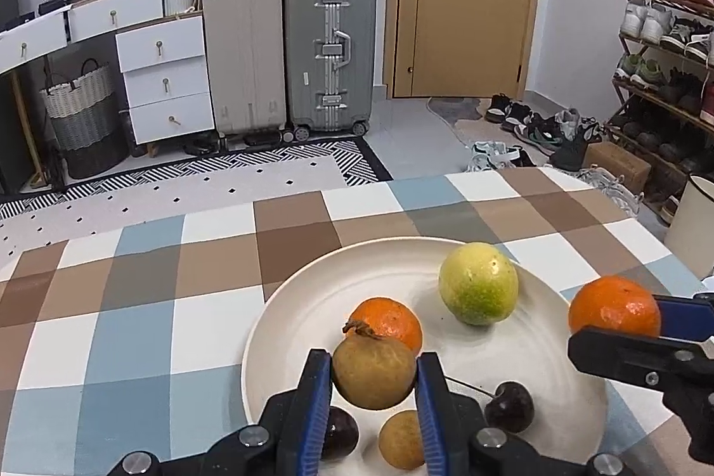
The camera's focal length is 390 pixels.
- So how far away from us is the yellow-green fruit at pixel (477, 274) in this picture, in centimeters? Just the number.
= 26.3
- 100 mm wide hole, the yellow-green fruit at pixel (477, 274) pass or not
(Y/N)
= Y
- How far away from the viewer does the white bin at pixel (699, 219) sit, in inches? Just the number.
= 41.9
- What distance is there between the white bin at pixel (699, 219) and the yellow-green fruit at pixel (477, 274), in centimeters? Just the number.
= 140.0
